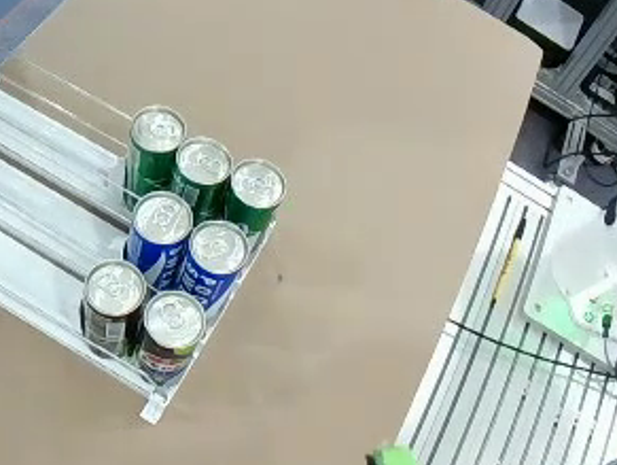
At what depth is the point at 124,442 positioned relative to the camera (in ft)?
2.227

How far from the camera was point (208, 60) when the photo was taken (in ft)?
3.009

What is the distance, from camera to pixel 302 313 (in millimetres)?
795

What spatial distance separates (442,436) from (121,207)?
0.481 m

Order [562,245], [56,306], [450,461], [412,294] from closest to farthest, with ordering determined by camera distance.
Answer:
1. [56,306]
2. [412,294]
3. [450,461]
4. [562,245]

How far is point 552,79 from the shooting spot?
7.298ft

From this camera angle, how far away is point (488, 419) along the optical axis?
956mm

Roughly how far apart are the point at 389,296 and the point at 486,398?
0.246 m

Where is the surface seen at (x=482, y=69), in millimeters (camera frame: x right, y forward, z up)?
(251, 1052, 228)

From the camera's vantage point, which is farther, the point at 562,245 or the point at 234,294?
the point at 562,245

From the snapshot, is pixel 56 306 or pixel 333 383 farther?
pixel 333 383

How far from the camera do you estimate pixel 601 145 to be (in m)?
2.314

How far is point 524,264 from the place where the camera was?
3.576 ft

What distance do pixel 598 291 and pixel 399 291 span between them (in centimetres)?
36.4

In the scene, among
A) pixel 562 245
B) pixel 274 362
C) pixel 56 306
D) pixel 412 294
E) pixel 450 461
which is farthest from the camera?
pixel 562 245

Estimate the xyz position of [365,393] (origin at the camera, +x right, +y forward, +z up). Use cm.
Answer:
(6.2, 77.5, -16.4)

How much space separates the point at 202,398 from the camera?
721 mm

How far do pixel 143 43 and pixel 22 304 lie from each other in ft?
1.216

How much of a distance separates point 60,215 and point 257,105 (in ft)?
0.917

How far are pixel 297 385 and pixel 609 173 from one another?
188.8 cm

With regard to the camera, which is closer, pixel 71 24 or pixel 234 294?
pixel 234 294

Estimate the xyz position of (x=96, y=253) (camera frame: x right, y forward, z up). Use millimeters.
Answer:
(-214, 751, -22)

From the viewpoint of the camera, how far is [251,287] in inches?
31.15
